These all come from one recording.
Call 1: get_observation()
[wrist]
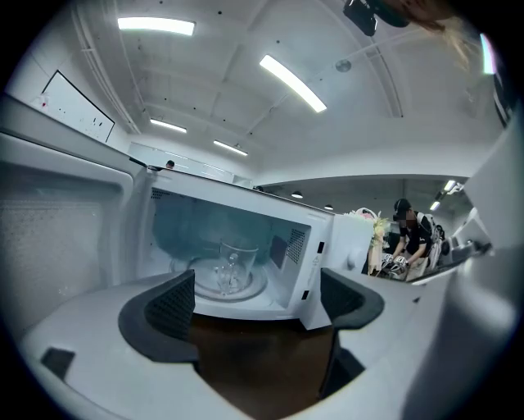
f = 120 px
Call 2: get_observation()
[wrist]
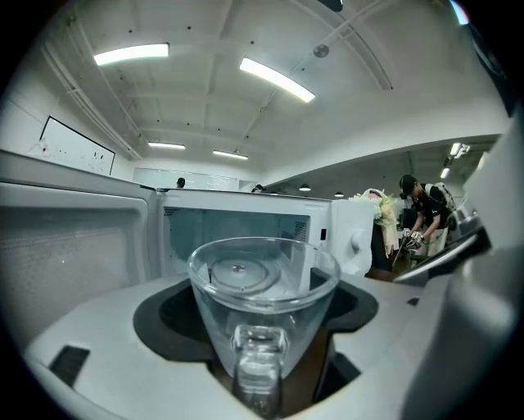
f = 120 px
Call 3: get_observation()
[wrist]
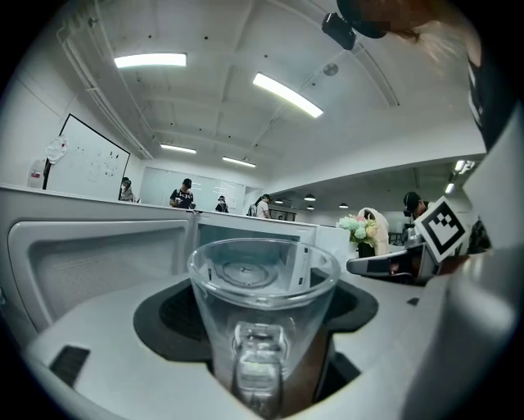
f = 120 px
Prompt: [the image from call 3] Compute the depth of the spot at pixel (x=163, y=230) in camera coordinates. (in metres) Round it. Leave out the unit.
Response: 0.2

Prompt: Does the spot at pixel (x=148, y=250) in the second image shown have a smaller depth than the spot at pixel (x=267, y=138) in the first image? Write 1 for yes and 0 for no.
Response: 1

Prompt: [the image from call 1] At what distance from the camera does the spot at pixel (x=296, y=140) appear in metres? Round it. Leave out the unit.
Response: 3.8

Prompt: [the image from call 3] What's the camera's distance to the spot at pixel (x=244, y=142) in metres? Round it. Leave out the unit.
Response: 4.6

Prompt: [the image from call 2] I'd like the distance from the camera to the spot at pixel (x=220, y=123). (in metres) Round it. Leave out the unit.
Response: 3.6

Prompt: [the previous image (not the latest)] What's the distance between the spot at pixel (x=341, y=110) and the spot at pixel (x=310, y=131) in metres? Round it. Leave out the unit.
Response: 1.0

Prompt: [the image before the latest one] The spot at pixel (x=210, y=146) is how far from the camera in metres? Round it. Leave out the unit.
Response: 4.7

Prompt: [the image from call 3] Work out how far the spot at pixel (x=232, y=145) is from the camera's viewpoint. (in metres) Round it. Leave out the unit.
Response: 4.5

